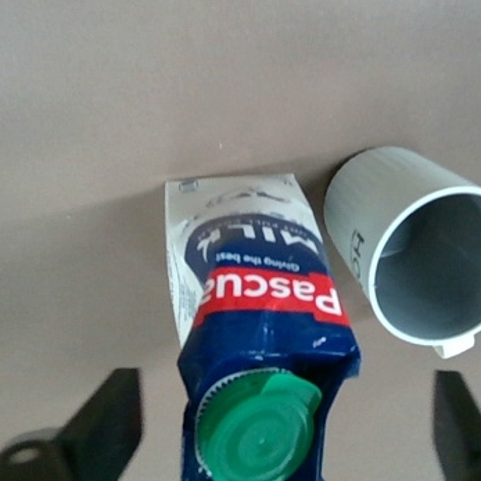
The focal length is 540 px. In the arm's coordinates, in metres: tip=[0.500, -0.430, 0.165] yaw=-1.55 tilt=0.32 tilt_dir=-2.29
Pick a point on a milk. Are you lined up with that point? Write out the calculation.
Milk: pixel (252, 334)
Where the gripper would land: (286, 405)
Gap right in the picture ≈ -0.009 m
Gap up in the picture ≈ 0.032 m
Picture right, in the arm's axes = (cos(yaw), sin(yaw)) = (cos(-1.55), sin(-1.55)) = (0.021, -1.000)
Picture up, in the arm's axes = (-sin(yaw), cos(yaw)) = (1.000, 0.021)
Move = gap right × picture right + gap up × picture up = -0.009 × (0.021, -1.000) + 0.032 × (1.000, 0.021) = (0.032, 0.010) m
New position = tip + move = (0.500, -0.430) + (0.032, 0.010) = (0.532, -0.420) m
Distance to move = √(0.032² + 0.010²) = 0.034 m
Lined up (within 0.02 m)? 0.034 ≥ 0.02, so no
